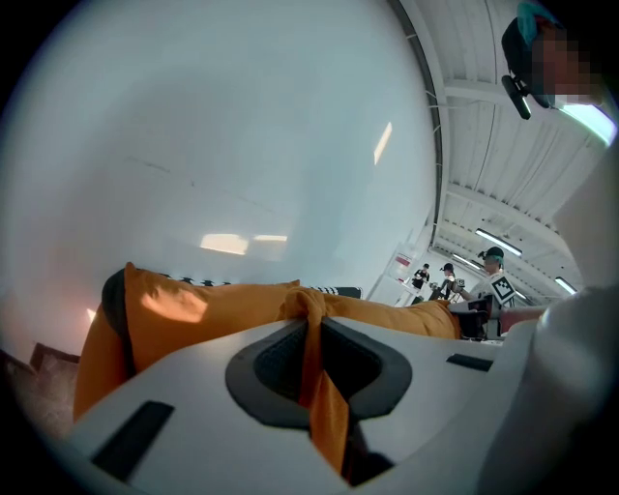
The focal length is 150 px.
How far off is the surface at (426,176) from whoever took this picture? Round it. 55 inches
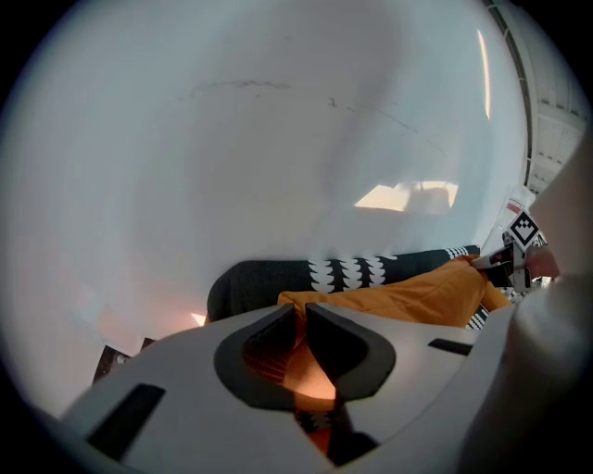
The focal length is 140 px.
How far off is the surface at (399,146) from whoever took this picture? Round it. 8 inches
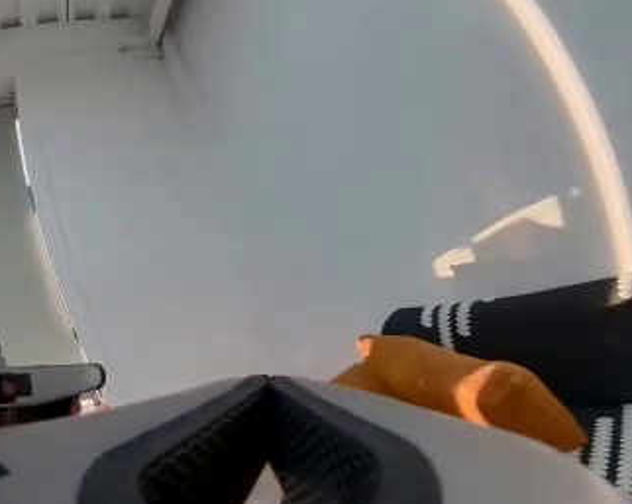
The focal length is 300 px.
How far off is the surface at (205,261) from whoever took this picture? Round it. 61 inches
